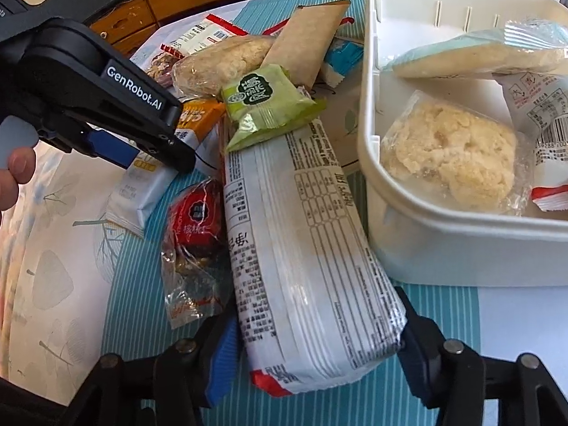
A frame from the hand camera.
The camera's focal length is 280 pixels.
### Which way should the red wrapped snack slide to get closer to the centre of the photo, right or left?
Right

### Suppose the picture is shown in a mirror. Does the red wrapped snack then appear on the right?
Yes

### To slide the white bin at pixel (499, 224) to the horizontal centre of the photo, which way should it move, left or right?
Left

